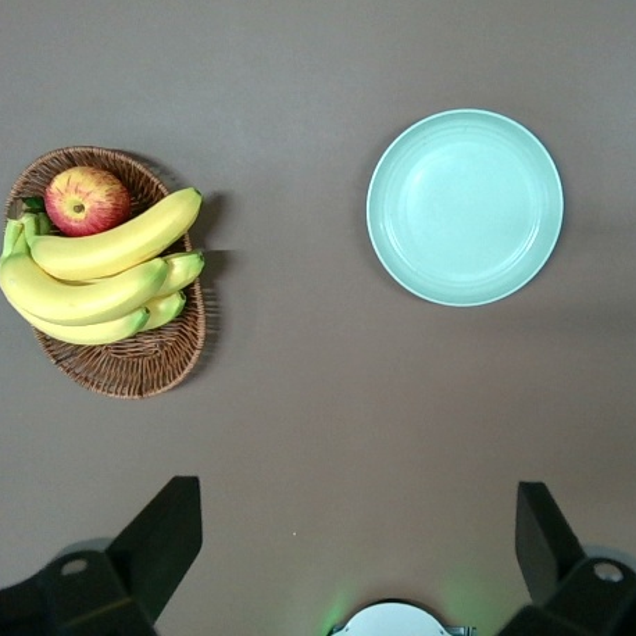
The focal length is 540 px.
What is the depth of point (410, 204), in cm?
56.9
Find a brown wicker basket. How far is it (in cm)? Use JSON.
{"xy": [140, 365], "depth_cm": 62.5}
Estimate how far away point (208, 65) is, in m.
0.547
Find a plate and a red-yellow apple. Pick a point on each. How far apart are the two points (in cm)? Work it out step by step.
Plate: pixel (464, 195), depth ≈ 56.3 cm
Red-yellow apple: pixel (85, 199), depth ≈ 51.8 cm
Offset across the image ≈ 37.3 cm
Depth offset = 56.3 - 51.8 = 4.5 cm
Straight-line distance = √(offset across the image² + depth offset²) = √(37.3² + 4.5²) = 37.6 cm
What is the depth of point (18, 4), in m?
0.543
